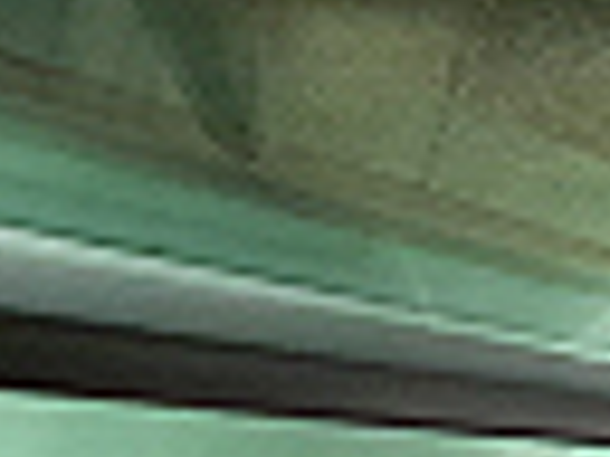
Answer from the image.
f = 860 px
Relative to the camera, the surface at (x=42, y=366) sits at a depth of 132 millimetres.
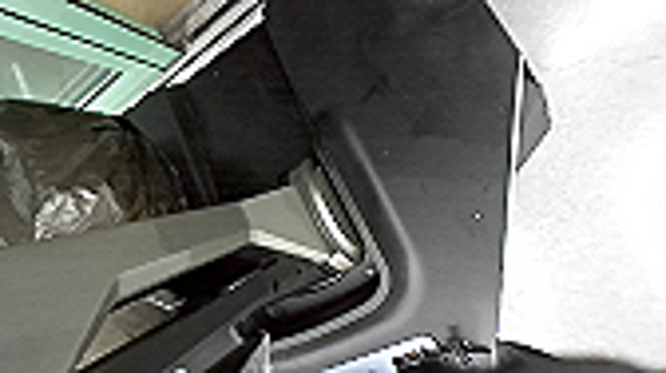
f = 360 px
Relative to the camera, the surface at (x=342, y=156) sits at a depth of 419 millimetres.
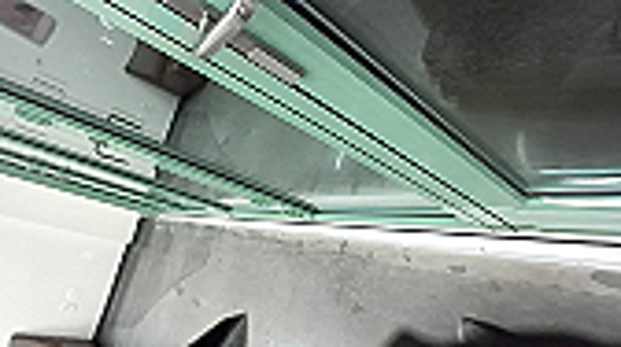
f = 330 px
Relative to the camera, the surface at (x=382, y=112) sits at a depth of 522 millimetres.
